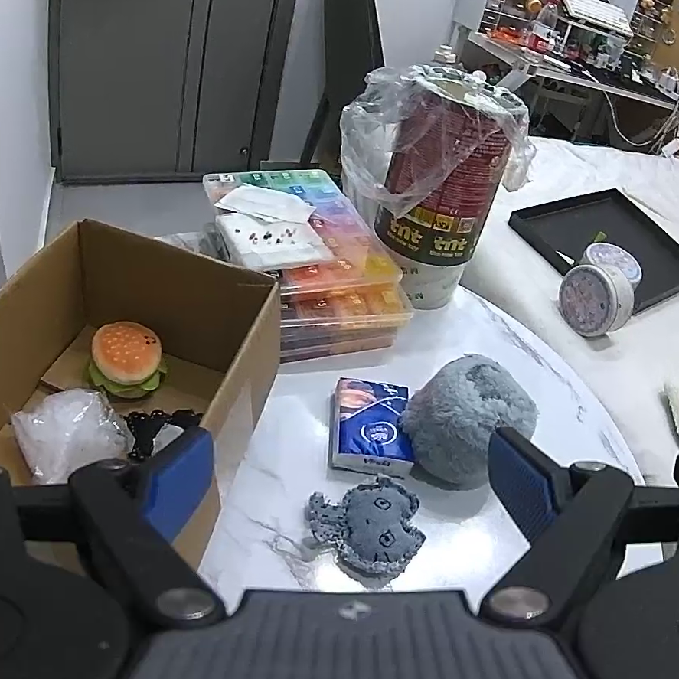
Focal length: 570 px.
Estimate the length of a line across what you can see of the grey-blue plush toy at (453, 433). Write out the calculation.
Physical size ~ 8.8 cm
Endpoints: (420, 466), (511, 377)
Apparent size = sqrt((511 - 420)**2 + (466 - 377)**2) = 127 px
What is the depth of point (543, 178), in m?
1.466
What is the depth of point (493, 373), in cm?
39.0
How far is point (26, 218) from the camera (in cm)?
123.0
